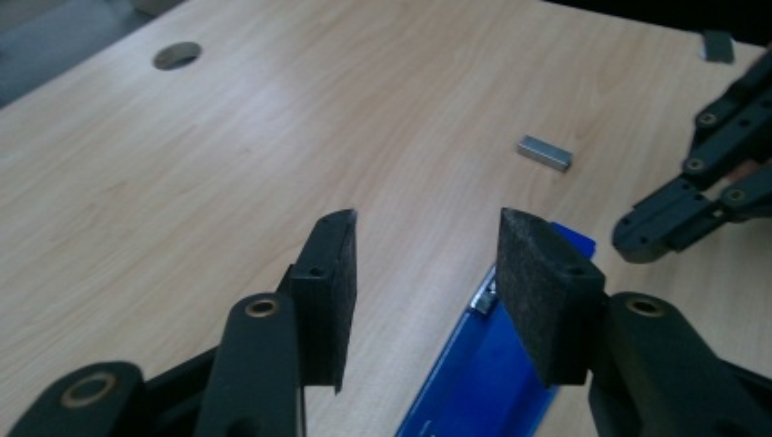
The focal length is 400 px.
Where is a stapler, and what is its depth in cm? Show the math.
Position in the image: (492, 374)
Opposite edges: (442, 349), (546, 408)
Span in pixels = √((546 - 442)² + (408 - 349)²) = 120 px
Actual span ≈ 5.3 cm
Depth = focal length × actual span / span in pixels = 400 × 5.3 / 120 = 17.7 cm
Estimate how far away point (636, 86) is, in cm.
31.5
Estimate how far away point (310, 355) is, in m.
0.077
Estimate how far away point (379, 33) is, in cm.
38.9
